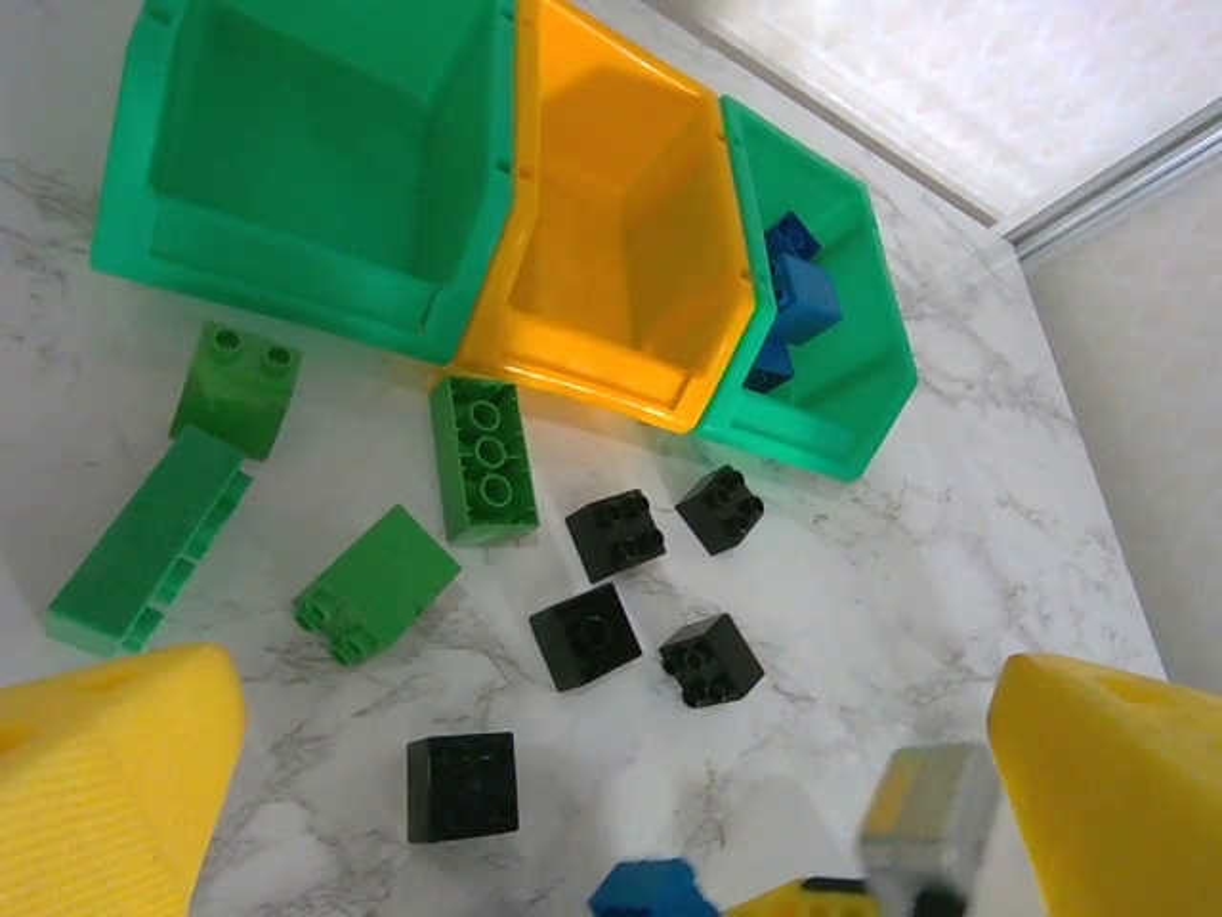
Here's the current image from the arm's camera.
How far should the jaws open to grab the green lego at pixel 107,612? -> 2.5 cm.
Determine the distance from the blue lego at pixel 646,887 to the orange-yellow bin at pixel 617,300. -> 27.5 cm.
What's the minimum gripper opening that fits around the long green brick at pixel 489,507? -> 3.5 cm.
